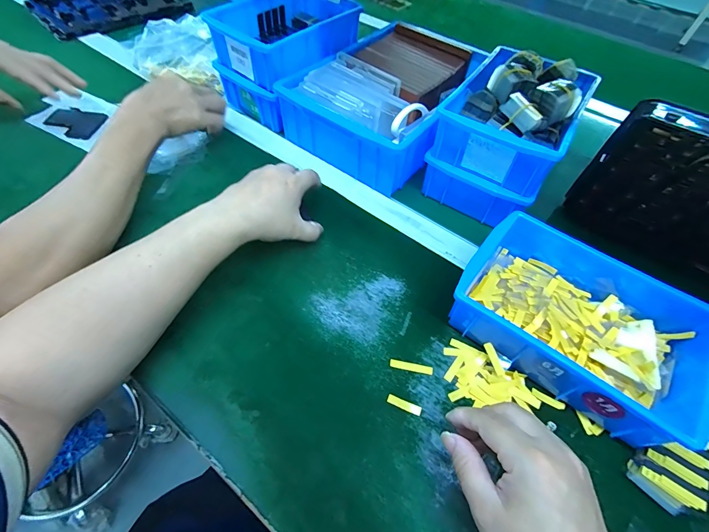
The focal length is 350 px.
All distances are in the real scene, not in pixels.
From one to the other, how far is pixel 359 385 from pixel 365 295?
0.09 metres

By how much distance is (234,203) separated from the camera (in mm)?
322

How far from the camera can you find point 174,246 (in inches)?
11.21

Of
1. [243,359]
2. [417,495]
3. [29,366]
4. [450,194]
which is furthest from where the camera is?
[450,194]

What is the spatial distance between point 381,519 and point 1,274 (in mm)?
358

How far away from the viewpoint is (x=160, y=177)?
456 mm

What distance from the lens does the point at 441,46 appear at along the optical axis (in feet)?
1.84

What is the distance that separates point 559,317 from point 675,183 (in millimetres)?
146

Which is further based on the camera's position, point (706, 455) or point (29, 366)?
point (706, 455)

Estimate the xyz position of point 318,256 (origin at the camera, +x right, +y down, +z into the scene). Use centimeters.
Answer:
(-4.1, -1.1, 39.4)

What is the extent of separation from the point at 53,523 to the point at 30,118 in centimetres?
93.1

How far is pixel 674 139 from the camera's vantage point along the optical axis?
251 mm

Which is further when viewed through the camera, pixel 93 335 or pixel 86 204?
pixel 86 204

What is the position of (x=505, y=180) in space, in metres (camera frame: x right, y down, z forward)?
(0.165, -0.093, 0.377)

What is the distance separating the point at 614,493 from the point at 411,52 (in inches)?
23.87

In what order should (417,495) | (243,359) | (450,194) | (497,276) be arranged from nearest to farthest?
(417,495) → (243,359) → (497,276) → (450,194)

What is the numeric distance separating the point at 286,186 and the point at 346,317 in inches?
5.70

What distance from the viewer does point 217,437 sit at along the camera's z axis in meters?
0.28

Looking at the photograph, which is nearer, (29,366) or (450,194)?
(29,366)

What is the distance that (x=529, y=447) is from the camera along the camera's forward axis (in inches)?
7.80

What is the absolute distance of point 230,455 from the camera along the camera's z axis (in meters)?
0.28

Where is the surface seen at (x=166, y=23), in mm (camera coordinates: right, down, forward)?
(-299, -386, 552)

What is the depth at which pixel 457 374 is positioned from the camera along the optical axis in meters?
0.32
